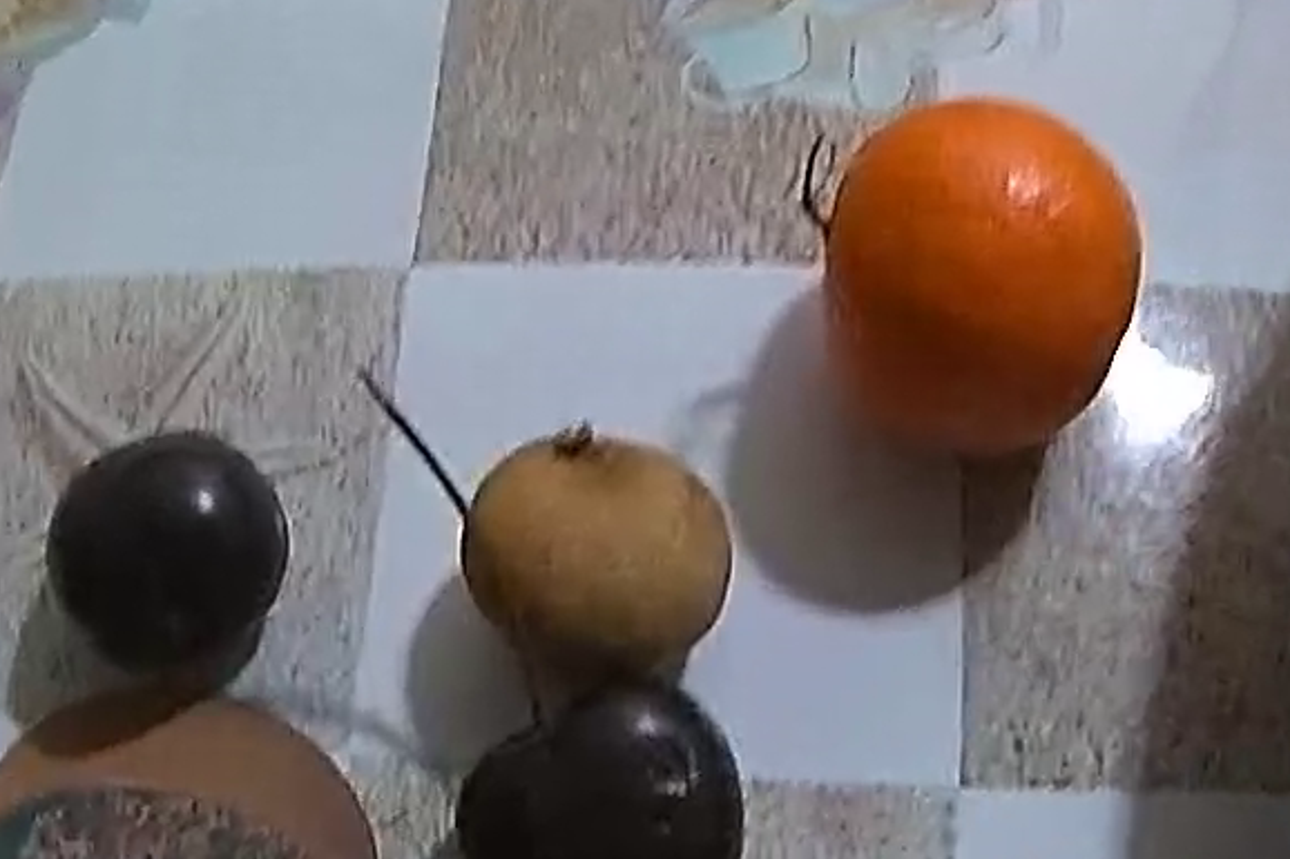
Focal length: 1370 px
Q: If you're looking at the orange at (978, 273) in the image and want to look at the brown round fruit at (597, 545) next, which way do you shift your gaze, left or right?
A. right
B. left
A: B.
Q: If the orange at (978, 273) were pushed straight away from the brown round fruit at (597, 545), which way would it move from the camera's view, left or right?
A. left
B. right
A: B.
